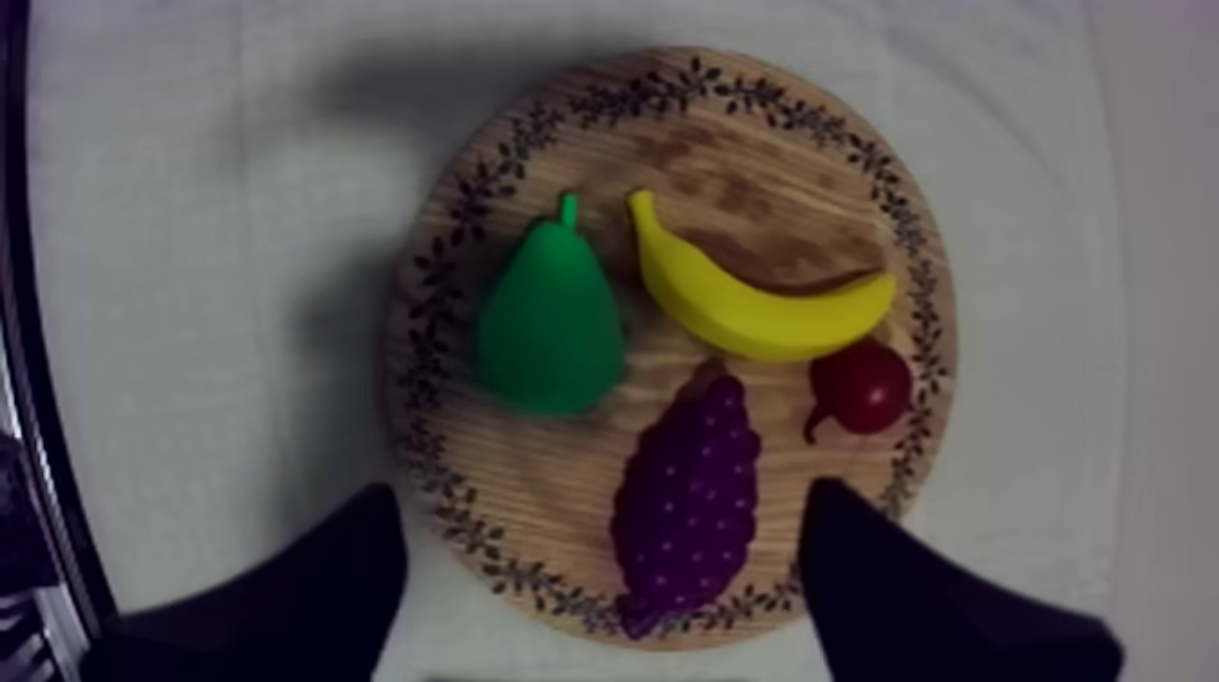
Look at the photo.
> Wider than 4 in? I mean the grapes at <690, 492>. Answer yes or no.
No
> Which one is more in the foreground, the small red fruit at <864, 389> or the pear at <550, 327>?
The pear
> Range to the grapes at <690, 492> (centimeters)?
30.4 cm
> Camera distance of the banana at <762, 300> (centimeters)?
31.7 cm
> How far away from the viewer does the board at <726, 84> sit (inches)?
13.0 in
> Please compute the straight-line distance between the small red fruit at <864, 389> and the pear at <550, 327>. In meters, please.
0.158 m
